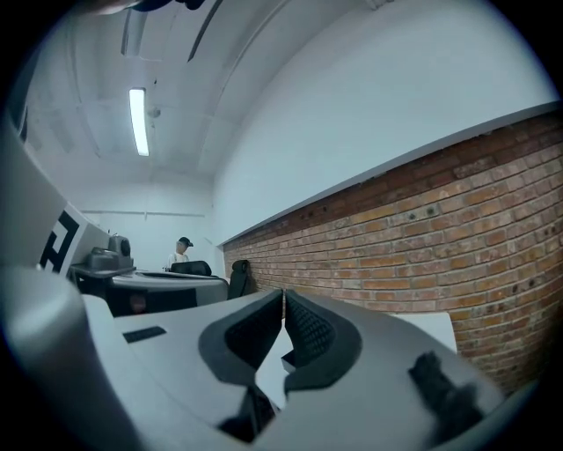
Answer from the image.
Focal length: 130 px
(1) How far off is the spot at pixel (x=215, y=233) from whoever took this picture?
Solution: around 263.8 cm
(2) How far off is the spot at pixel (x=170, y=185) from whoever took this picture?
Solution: around 246.8 cm
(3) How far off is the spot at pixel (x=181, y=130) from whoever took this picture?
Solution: around 165.8 cm
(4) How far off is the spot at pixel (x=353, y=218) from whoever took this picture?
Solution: around 68.0 cm
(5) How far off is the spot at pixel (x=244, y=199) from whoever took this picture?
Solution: around 146.5 cm
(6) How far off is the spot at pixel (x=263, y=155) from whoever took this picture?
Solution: around 116.6 cm
